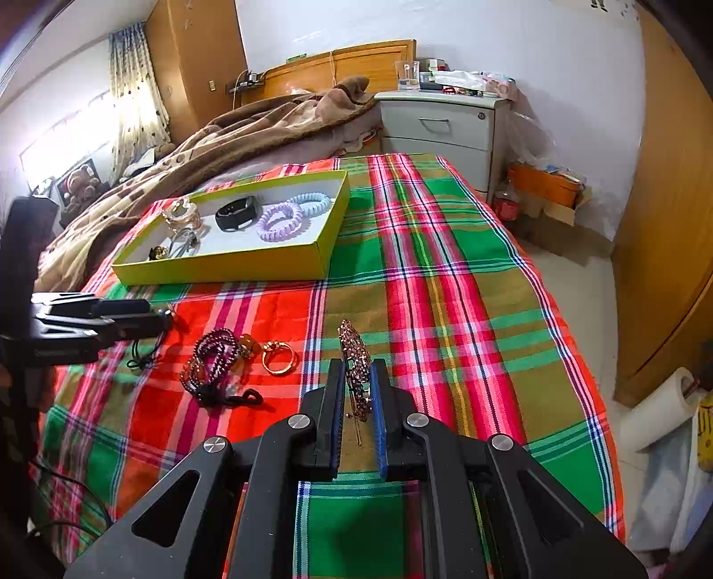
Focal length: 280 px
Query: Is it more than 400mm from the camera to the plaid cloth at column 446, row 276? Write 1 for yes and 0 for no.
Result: 0
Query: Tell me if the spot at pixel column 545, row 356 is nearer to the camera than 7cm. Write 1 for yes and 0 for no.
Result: 0
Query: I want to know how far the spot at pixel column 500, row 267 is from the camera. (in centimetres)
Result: The camera is 19cm from the spot at pixel column 500, row 267.
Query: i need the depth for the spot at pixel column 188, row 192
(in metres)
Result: 0.55m.
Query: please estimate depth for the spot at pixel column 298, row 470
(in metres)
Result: The camera is 0.06m from the spot at pixel column 298, row 470.
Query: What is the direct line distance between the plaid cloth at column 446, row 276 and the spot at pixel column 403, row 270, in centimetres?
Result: About 3cm, straight-line.
